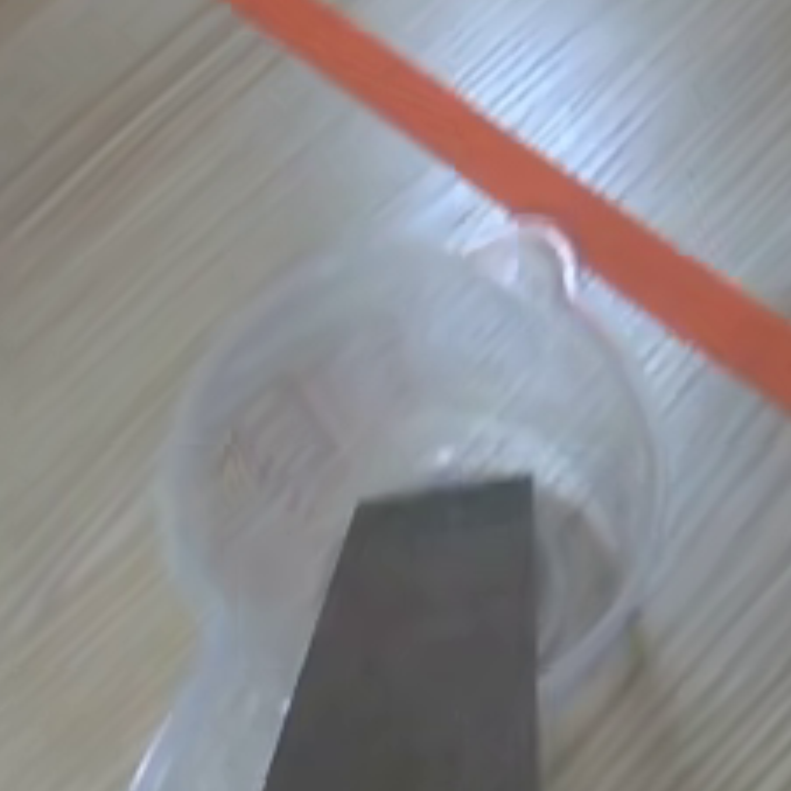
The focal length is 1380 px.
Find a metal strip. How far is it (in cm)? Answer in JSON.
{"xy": [418, 701], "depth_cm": 23.0}
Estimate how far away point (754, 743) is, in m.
0.292
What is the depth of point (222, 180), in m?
0.410
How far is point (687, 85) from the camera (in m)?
0.386
